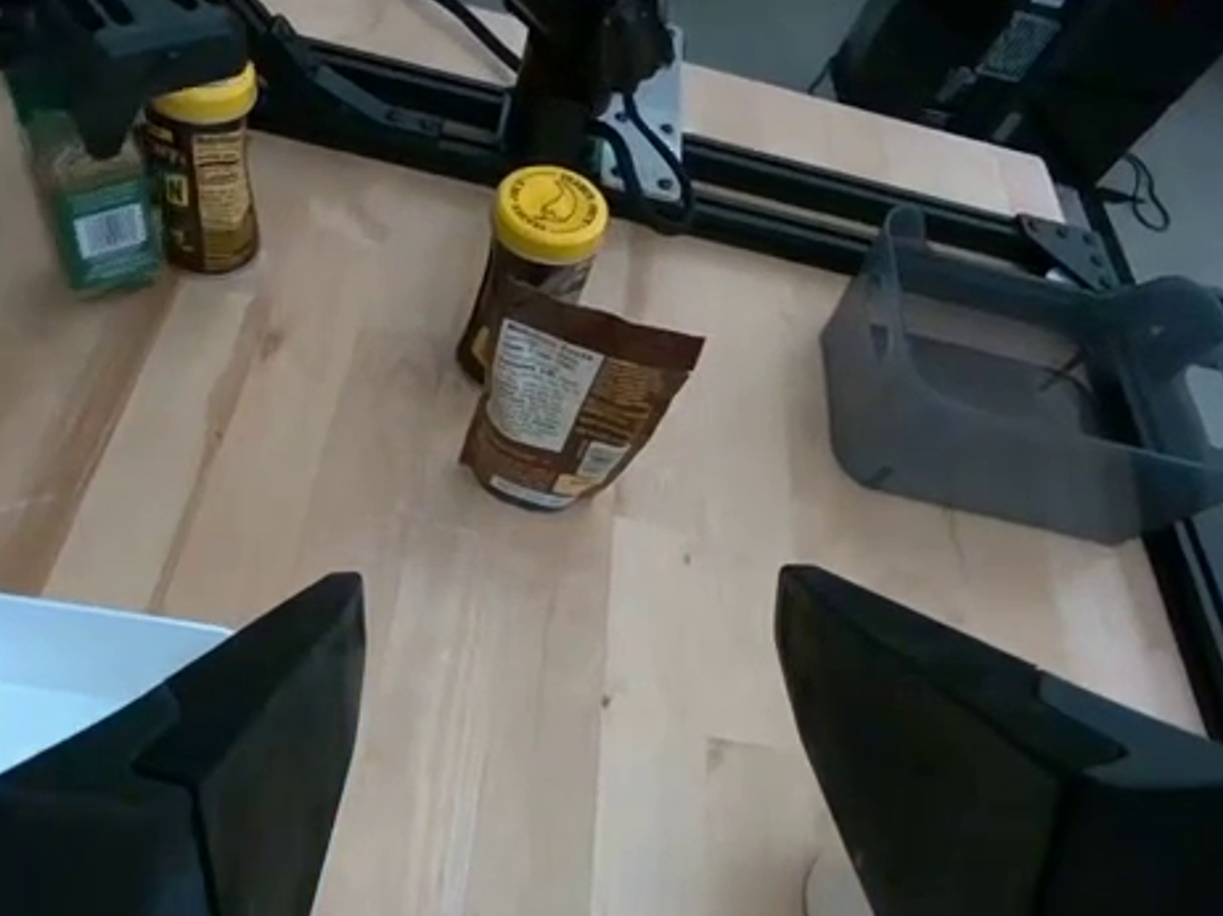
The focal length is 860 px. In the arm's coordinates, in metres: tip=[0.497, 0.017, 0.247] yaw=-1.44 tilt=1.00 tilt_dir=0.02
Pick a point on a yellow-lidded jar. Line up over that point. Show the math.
Yellow-lidded jar: pixel (551, 207)
Spot straight below the gripper: (404, 911)
Gap right in the picture: about 0.037 m
Gap up in the picture: about 0.247 m
Picture right, in the arm's axes = (cos(yaw), sin(yaw)) = (cos(-1.44), sin(-1.44)) = (0.130, -0.991)
Picture up, in the arm's axes = (-sin(yaw), cos(yaw)) = (0.991, 0.130)
Move = gap right * picture right + gap up * picture up = 0.037 * (0.130, -0.991) + 0.247 * (0.991, 0.130) = (0.250, -0.005) m
Target = tip + move = (0.497, 0.017) + (0.250, -0.005) = (0.747, 0.012) m
Length of the move = sqrt(0.250^2 + (-0.005)^2) = 0.250 m
Lined up already (within 0.02 m)? 0.250 >= 0.02, so no
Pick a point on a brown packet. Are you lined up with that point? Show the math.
Brown packet: pixel (588, 374)
Spot straight below the gripper: (404, 911)
Gap right in the picture: about 0.052 m
Gap up in the picture: about 0.172 m
Picture right, in the arm's axes = (cos(yaw), sin(yaw)) = (cos(-1.44), sin(-1.44)) = (0.130, -0.991)
Picture up, in the arm's axes = (-sin(yaw), cos(yaw)) = (0.991, 0.130)
Move = gap right * picture right + gap up * picture up = 0.052 * (0.130, -0.991) + 0.172 * (0.991, 0.130) = (0.177, -0.029) m
Target = tip + move = (0.497, 0.017) + (0.177, -0.029) = (0.674, -0.012) m
Length of the move = sqrt(0.177^2 + (-0.029)^2) = 0.179 m
Lined up (within 0.02 m)? 0.179 >= 0.02, so no
